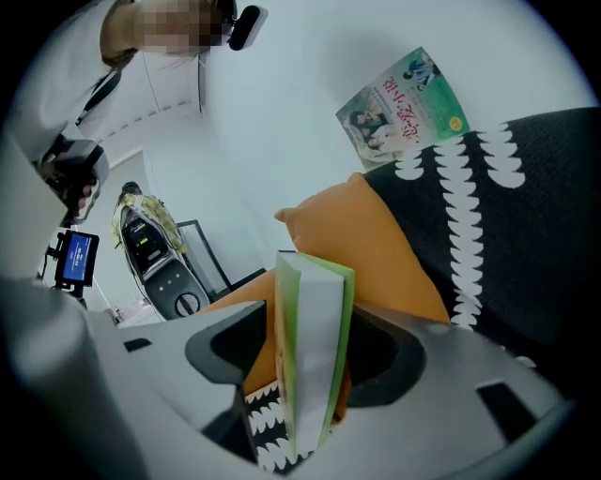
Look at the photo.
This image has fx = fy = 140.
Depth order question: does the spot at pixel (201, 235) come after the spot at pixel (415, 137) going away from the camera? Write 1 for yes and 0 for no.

1

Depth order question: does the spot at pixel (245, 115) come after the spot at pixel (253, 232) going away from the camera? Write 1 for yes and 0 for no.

0

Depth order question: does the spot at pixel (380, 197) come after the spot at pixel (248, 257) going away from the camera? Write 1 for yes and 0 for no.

0

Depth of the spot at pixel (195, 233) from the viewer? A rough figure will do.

Somewhere near 1.5m.

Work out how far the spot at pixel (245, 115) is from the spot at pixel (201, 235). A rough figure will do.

It comes to 1.5m.

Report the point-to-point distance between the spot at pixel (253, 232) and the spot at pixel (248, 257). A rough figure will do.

About 0.4m, straight-line.

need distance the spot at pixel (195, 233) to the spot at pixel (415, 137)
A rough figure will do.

About 2.1m apart.

